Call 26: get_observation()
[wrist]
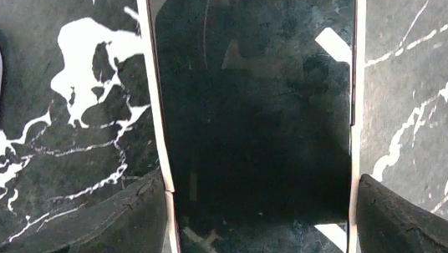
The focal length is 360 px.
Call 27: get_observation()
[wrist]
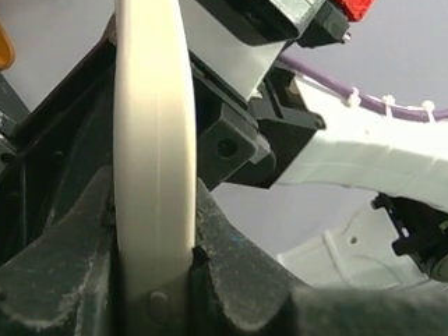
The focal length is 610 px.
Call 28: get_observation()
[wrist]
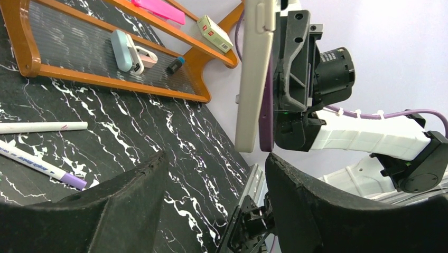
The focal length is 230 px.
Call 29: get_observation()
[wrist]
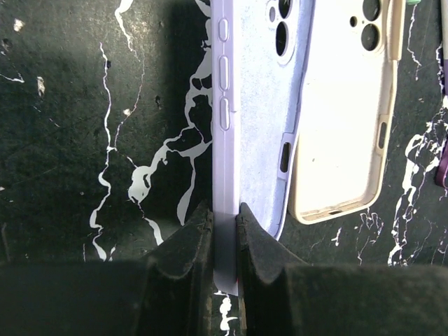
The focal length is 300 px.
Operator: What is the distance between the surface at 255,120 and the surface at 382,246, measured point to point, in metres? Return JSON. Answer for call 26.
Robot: {"estimate_m": 0.058}
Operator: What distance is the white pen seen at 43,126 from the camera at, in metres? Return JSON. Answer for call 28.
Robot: {"estimate_m": 0.307}
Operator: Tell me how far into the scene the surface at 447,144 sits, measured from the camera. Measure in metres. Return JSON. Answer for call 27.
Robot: {"estimate_m": 0.432}
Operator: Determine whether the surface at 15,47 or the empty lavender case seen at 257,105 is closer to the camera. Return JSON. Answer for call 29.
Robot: {"estimate": "surface at 15,47"}
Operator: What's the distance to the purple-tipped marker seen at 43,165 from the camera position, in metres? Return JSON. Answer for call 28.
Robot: {"estimate_m": 0.280}
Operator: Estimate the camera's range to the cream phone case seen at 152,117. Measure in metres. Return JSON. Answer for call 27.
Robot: {"estimate_m": 0.092}
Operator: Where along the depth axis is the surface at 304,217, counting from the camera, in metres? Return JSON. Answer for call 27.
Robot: {"estimate_m": 0.863}
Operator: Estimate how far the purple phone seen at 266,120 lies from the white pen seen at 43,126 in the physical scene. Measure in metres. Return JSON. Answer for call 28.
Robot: {"estimate_m": 0.321}
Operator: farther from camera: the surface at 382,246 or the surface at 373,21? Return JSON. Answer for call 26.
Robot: {"estimate": "surface at 373,21"}
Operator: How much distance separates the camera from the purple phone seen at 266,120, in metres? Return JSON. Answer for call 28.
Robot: {"estimate_m": 0.129}
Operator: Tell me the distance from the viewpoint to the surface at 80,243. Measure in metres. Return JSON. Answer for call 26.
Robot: {"estimate_m": 0.082}
